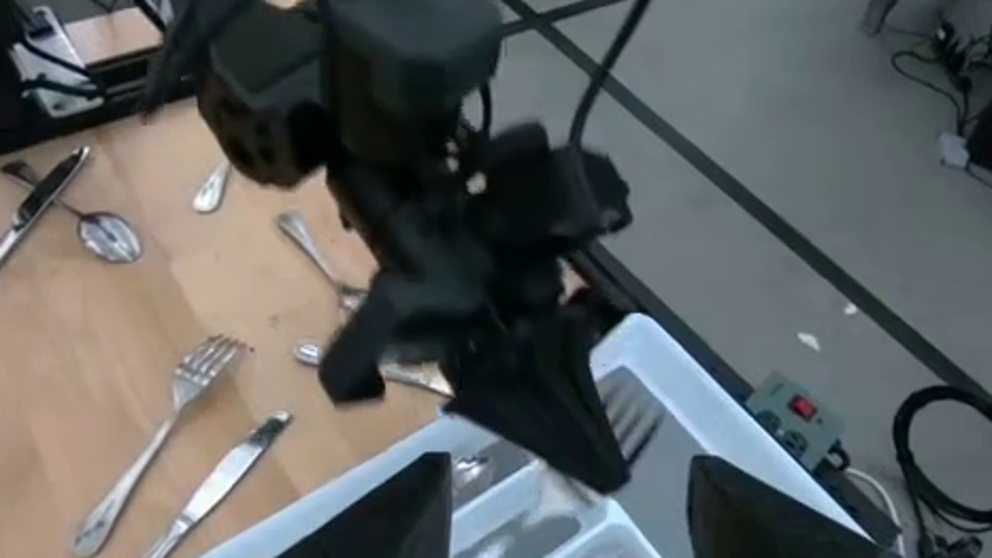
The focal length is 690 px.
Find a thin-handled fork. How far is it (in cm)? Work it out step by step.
Pixel: (209, 358)
Edges: (73, 548), (225, 338)
Size in pixels = √((225 − 73)² + (548 − 338)²) = 259 px
True size ≈ 18.4 cm
Distance from the camera = focal length × true size ÷ size in pixels = 690 × 18.4 ÷ 259 = 49.0 cm
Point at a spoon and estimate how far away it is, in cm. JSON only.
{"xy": [109, 237], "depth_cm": 60.1}
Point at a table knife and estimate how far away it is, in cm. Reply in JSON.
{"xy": [39, 203], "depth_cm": 61.7}
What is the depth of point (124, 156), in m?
0.667
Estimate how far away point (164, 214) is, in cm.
63.0
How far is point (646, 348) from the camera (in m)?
0.543
